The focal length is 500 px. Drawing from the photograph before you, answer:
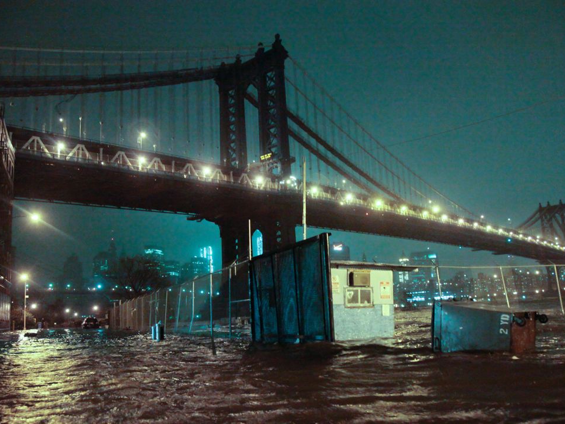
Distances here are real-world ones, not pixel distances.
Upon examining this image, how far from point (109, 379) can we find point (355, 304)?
732cm

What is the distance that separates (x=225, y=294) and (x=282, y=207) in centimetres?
1557

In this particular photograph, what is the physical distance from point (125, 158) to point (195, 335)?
137ft

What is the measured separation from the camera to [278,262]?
42.4ft

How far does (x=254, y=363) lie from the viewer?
9.07 metres

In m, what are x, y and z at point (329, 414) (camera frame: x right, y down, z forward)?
(0.43, 1.85, 4.58)

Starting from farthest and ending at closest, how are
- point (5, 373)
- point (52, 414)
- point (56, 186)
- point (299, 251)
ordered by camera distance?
point (56, 186)
point (299, 251)
point (5, 373)
point (52, 414)

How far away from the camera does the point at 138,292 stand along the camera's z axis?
6760cm

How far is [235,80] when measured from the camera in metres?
73.1

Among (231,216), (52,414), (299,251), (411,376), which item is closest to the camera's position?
(52,414)

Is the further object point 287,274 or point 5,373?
point 287,274

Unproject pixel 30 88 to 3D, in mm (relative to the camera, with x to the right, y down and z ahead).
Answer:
(-28403, -13919, 56617)

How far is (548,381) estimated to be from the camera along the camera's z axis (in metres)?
5.50

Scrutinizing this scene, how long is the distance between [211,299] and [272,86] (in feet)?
185

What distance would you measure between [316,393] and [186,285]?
620 inches

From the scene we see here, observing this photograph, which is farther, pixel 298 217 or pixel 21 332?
pixel 298 217

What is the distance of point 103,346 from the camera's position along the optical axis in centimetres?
1555

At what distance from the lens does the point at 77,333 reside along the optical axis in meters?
31.6

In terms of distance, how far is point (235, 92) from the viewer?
7266cm

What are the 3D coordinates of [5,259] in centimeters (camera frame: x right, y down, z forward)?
(-2331, 399, 4220)

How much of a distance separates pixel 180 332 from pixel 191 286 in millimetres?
3521

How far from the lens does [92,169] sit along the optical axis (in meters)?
51.7
